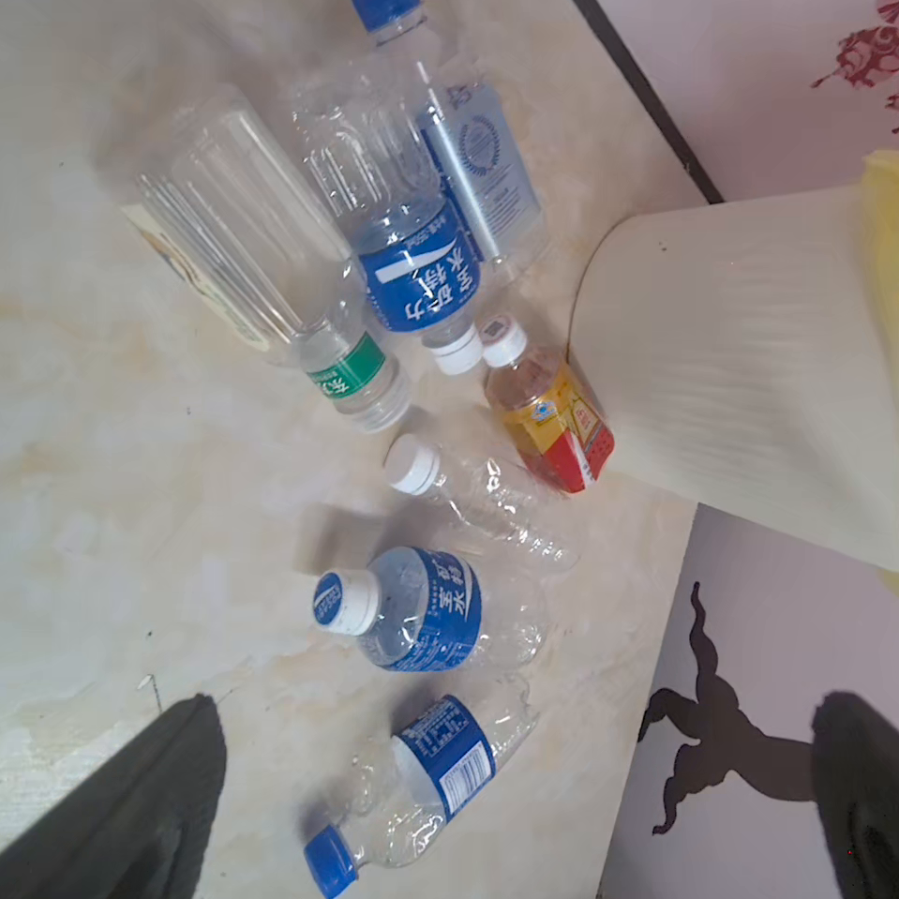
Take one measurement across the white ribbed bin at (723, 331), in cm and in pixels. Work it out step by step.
Physical size ≈ 21.3 cm
Edge pixels: (709, 208), (753, 520)
Size in pixels = √((753 - 709)² + (520 - 208)²) = 315 px
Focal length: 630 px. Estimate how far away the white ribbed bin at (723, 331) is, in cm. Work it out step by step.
Distance from the camera = focal length · physical size / size in pixels = 630 · 21.3 / 315 = 42.6 cm
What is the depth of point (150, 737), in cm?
8.0
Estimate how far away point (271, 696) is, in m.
0.345
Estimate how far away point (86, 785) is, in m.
0.073
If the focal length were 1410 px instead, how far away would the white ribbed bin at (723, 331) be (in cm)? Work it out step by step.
Distance from the camera = focal length · physical size / size in pixels = 1410 · 21.3 / 315 = 95.3 cm
